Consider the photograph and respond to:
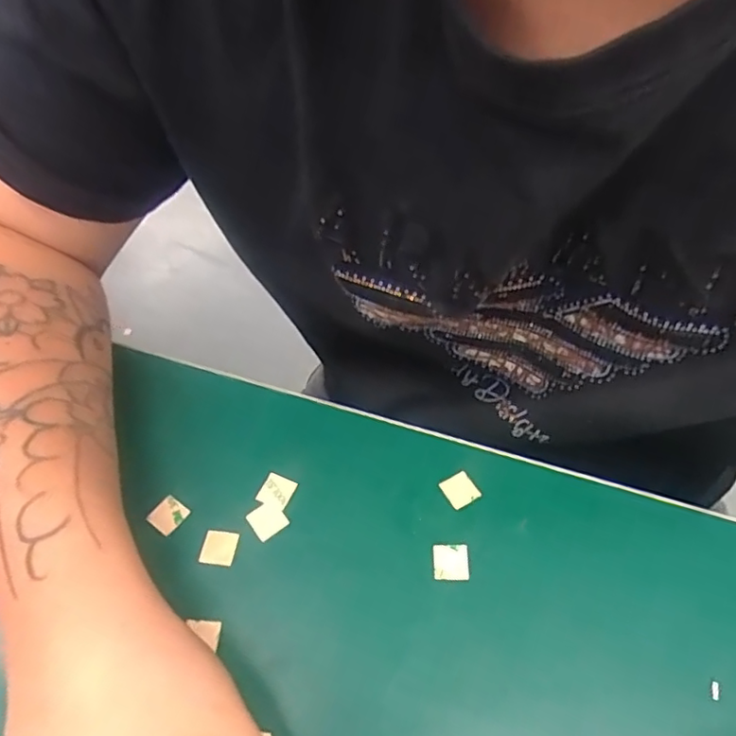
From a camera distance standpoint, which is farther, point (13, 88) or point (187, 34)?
point (13, 88)

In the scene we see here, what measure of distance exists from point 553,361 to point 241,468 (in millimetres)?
163

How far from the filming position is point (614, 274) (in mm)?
212

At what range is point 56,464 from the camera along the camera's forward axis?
0.735ft

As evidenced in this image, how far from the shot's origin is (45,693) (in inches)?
6.92

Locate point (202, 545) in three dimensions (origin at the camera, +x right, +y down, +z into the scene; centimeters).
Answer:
(-7.7, 8.3, 27.3)

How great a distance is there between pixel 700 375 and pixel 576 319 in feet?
0.168

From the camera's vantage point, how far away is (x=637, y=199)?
0.186 meters

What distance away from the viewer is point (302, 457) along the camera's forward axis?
11.67 inches

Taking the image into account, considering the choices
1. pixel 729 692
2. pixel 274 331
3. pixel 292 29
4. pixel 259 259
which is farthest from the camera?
pixel 274 331

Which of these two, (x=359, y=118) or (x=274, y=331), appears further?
(x=274, y=331)

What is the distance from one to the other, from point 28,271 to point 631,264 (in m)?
0.268

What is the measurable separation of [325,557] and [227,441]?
8.2 centimetres

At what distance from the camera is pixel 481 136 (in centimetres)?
18.1

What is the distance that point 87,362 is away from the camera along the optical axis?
0.276 m

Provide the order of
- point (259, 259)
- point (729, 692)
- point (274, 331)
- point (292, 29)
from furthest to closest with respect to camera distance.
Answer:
point (274, 331) > point (259, 259) > point (729, 692) > point (292, 29)

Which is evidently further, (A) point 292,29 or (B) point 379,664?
(B) point 379,664

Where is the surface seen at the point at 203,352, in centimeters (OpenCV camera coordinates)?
(-26.3, -2.5, 93.6)

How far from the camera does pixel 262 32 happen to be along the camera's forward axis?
20.3 cm

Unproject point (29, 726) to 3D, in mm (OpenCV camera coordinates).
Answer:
(-101, 107, 174)

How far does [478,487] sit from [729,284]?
14.4 centimetres

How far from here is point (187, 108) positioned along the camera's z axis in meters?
0.228

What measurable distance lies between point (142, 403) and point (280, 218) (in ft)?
0.442
